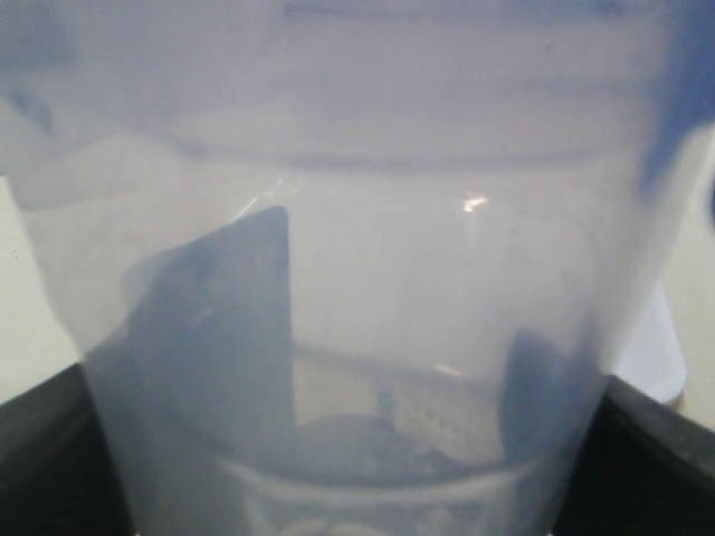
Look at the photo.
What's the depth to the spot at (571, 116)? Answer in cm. 34.3
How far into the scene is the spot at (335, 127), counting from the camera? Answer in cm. 32.1
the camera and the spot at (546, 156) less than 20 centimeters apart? No.
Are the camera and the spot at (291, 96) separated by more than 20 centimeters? Yes.
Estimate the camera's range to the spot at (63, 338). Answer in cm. 25.9
